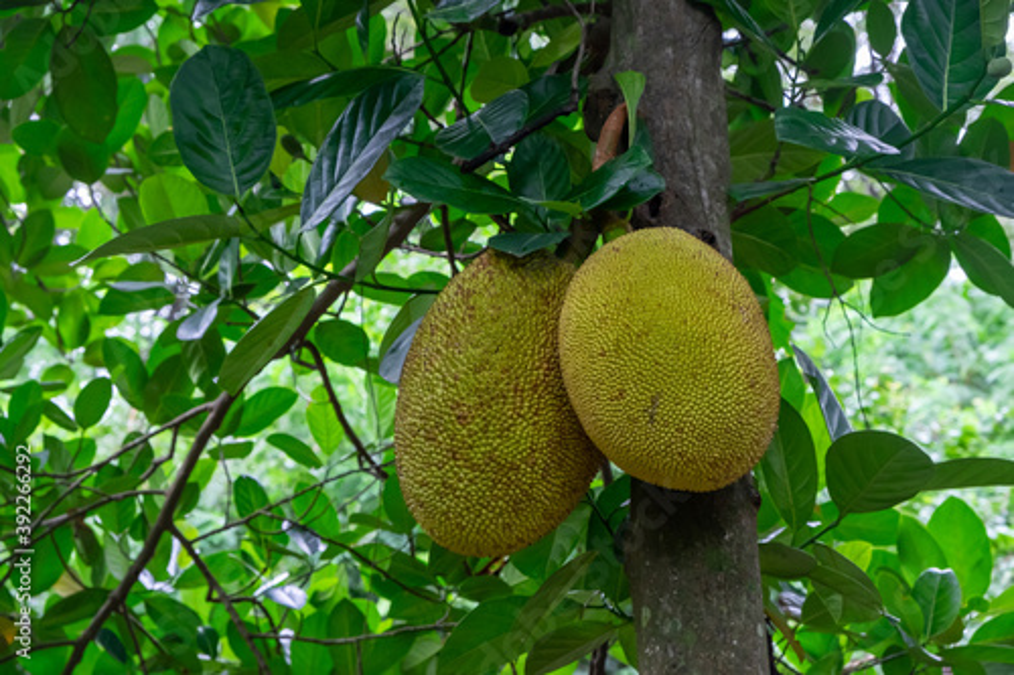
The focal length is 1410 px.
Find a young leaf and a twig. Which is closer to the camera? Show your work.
Young leaf: at (357, 144), depth: about 130.9 cm
Twig: at (222, 594), depth: about 184.1 cm
Comparison: 130.9 < 184.1
Closer to the camera: young leaf
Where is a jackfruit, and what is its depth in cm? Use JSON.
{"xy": [489, 410], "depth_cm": 128.6}
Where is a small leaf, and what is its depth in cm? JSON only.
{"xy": [169, 236], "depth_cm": 128.8}
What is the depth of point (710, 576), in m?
1.210
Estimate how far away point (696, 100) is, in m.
1.371
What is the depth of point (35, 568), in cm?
196.8
